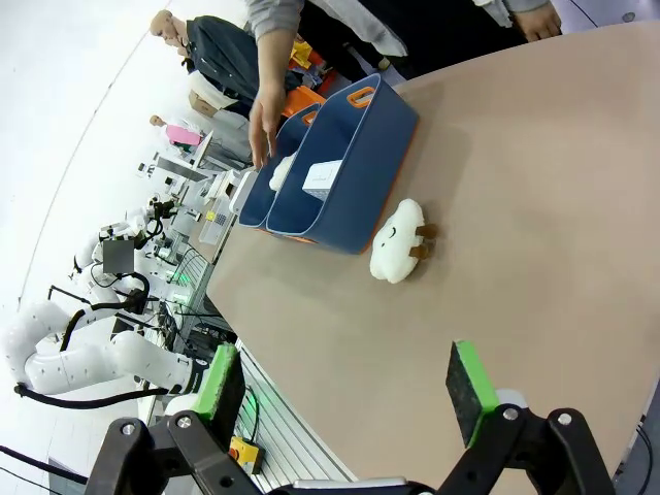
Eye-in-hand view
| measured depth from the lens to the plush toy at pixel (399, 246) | 41.6 centimetres |
